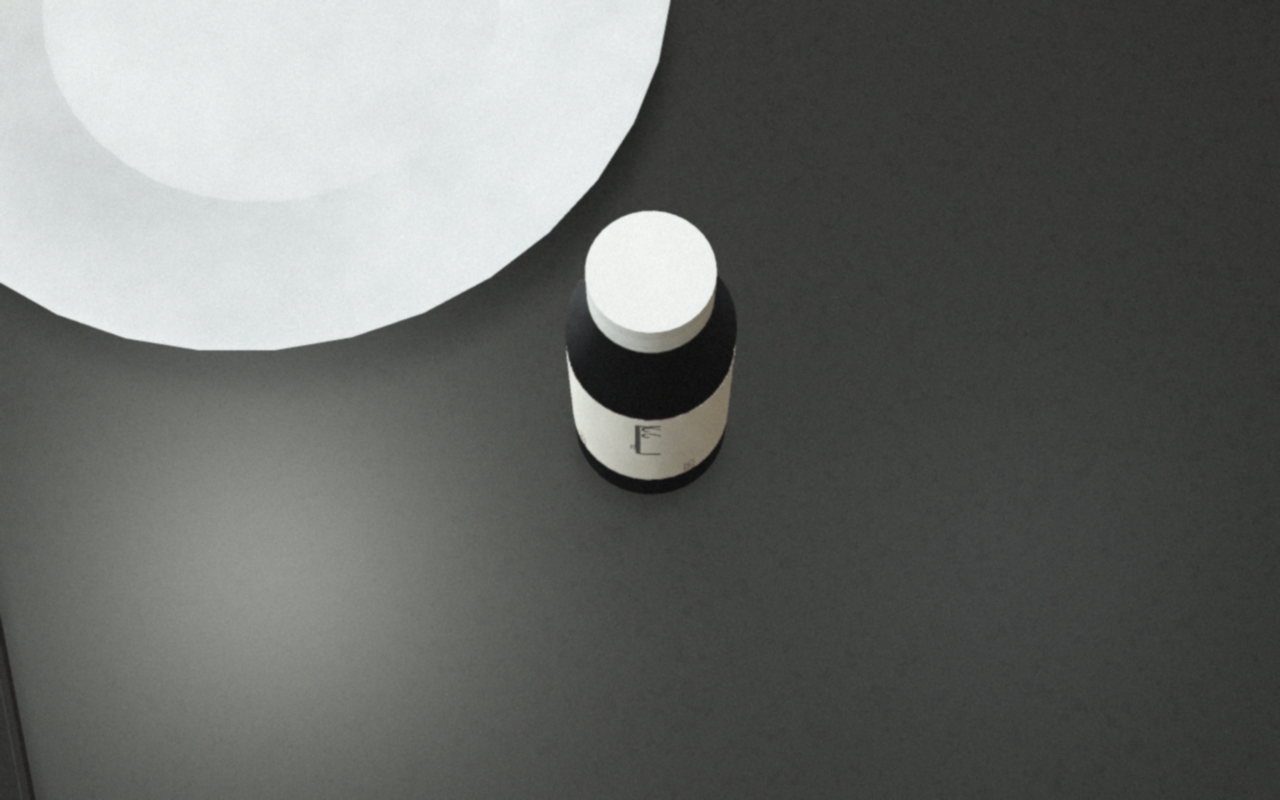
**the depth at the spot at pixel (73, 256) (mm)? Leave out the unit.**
546

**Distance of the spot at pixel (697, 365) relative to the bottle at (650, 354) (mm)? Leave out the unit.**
14

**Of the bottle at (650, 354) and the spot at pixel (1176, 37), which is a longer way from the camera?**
spot at pixel (1176, 37)

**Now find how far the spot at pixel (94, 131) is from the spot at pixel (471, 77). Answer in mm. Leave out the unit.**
112

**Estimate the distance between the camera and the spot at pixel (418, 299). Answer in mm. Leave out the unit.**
538

